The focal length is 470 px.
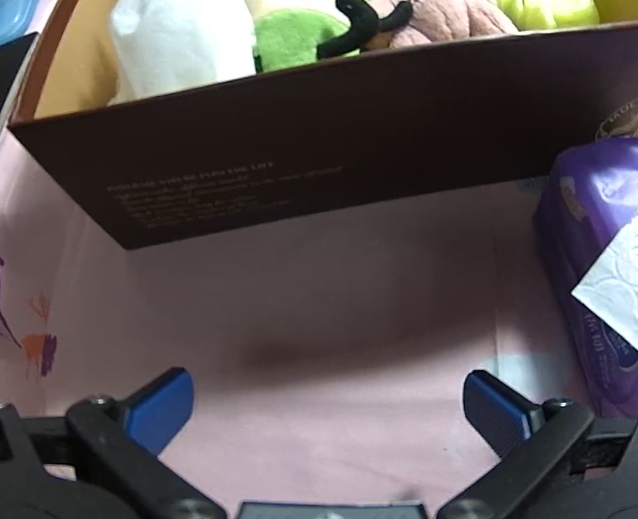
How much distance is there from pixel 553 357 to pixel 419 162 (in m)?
0.108

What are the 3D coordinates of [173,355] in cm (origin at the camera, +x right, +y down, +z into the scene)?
(-7.2, 4.7, 22.1)

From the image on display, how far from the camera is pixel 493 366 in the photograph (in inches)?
7.70

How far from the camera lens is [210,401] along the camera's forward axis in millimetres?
209

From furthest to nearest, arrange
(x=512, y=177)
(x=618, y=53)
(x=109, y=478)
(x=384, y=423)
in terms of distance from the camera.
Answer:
(x=512, y=177), (x=384, y=423), (x=618, y=53), (x=109, y=478)

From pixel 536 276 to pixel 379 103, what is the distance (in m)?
0.117

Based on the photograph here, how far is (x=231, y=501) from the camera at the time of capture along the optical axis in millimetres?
187

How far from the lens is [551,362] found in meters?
0.191

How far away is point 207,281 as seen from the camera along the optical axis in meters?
0.236

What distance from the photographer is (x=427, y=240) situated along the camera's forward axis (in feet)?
0.745

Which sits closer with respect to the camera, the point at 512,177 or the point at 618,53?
the point at 618,53

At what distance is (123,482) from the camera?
0.066m

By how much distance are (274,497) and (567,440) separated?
0.146m

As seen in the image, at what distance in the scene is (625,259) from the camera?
0.471ft

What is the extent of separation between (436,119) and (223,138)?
0.081 meters

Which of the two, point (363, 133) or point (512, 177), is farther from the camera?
point (512, 177)

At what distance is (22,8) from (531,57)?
1.710 ft

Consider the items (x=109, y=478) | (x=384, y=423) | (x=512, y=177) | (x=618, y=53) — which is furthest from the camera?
(x=512, y=177)

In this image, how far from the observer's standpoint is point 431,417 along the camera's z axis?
0.191 metres

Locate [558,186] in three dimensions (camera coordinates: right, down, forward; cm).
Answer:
(10.1, -3.1, 18.0)

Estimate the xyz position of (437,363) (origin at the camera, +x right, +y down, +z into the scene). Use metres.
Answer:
(0.053, 0.046, 0.201)

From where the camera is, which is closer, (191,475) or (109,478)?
(109,478)

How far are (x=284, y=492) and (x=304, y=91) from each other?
0.161 meters
